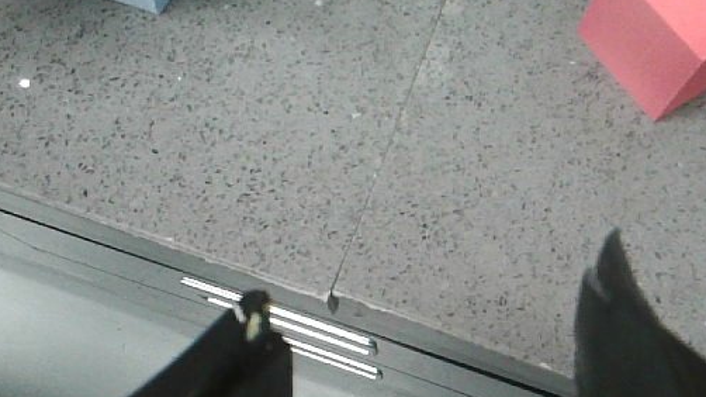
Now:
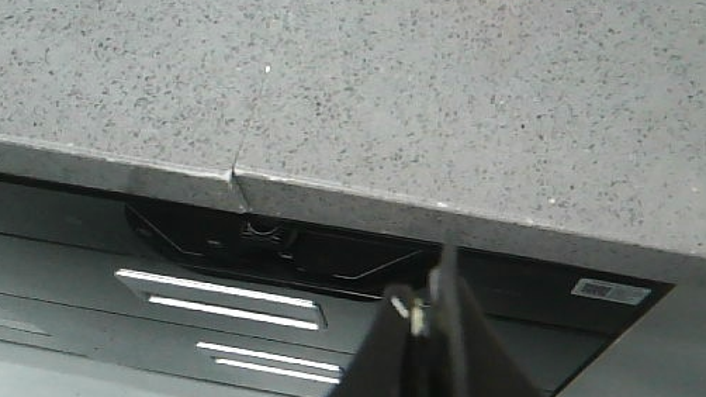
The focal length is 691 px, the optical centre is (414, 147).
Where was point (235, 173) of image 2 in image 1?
[333, 295]
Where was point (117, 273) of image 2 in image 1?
[179, 275]
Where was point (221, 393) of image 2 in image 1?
hidden
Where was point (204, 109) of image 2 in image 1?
[307, 215]
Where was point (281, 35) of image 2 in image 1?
[393, 138]
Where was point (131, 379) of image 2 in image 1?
[169, 321]
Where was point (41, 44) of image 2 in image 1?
[146, 115]
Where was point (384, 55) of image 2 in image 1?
[498, 176]
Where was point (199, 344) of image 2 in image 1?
hidden
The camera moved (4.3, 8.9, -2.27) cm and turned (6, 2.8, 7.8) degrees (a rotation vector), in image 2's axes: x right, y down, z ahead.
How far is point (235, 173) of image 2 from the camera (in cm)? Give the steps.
Same point in image 1: (333, 295)
Lens distortion: small
With the camera's turn undone = (333, 295) rotated by (-6, -2.8, -7.8) degrees = (322, 386)
Shift in y = 386 - 173 = 213 px
Pixels from centre = 386 - 147 = 239 px
Depth = (focal length * move down - pixels from centre * move ahead) / shift = (691 * 8.9 - 239 * (-2.27)) / 213 = (6149.9 - (-542.53)) / 213 = 6692.43 / 213 = 31.4 cm
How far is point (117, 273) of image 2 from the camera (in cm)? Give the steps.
Same point in image 1: (179, 275)
Lens distortion: small
With the camera's turn undone = (179, 275) rotated by (-6, -2.8, -7.8) degrees = (159, 389)
Shift in y = 389 - 273 = 116 px
Pixels from centre = 389 - 147 = 242 px
Depth = (focal length * move down - pixels from centre * move ahead) / shift = (691 * 8.9 - 242 * (-2.27)) / 116 = (6149.9 - (-549.34)) / 116 = 6699.24 / 116 = 57.8 cm
